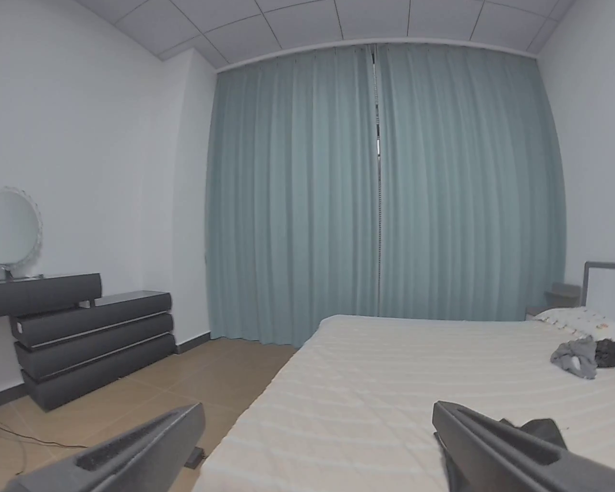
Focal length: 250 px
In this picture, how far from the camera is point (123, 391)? 117.0 cm
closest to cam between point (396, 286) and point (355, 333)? Point (355, 333)
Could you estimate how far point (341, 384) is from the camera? 70.3 cm
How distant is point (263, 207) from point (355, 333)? 143.1 cm
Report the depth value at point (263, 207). 225.0 cm
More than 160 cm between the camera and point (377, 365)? No
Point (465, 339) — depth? 110.0 cm
